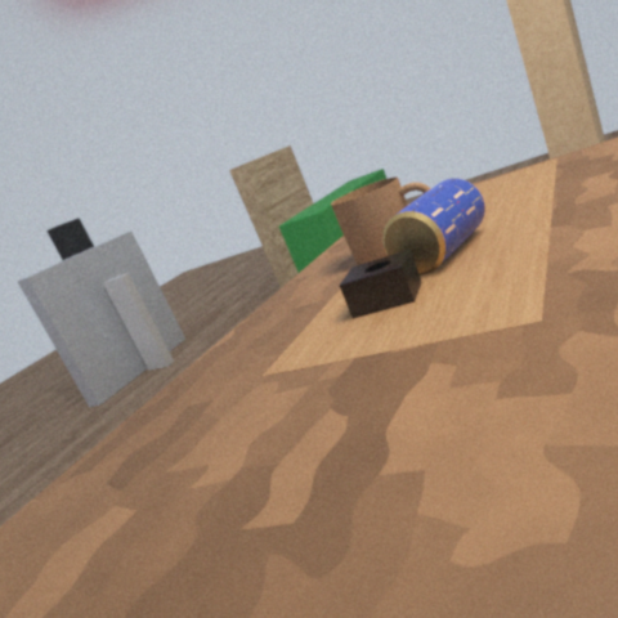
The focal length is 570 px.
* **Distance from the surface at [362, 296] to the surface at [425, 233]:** 90 mm
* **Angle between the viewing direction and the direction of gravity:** 75 deg
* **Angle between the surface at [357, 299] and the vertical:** 0 deg
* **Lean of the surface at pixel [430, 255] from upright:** 1 deg
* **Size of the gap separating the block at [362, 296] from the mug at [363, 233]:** 124 mm
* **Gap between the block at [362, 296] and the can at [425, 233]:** 17 mm
